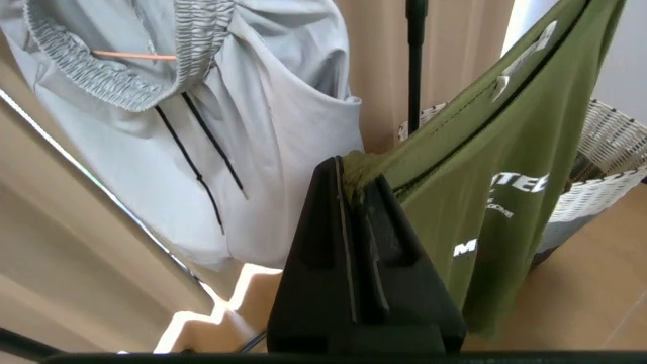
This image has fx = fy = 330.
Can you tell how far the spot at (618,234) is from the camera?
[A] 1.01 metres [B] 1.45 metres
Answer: [A] 1.01 metres
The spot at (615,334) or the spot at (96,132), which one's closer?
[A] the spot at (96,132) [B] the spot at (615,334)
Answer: [A] the spot at (96,132)
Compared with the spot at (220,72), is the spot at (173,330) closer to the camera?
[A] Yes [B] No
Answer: [B] No
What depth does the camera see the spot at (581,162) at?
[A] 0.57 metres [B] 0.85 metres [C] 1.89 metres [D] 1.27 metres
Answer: [B] 0.85 metres
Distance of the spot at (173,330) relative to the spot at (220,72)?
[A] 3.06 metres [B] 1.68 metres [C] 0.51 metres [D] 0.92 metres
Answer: [D] 0.92 metres
